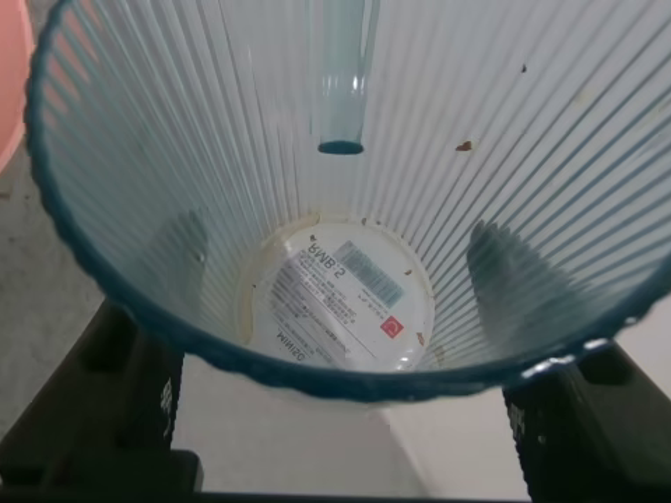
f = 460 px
Relative to the camera, the spot at (49, 419) sits at a depth of 0.064 m.
The spot at (53, 414) has a depth from the camera of 0.065 m.
Looking through the camera, the spot at (31, 308) is about 0.210 m away.
Behind the spot at (537, 453), at a greater camera distance, sits the spot at (25, 397), by 0.113 m.
Looking through the camera, the spot at (73, 472) is about 0.058 m away.
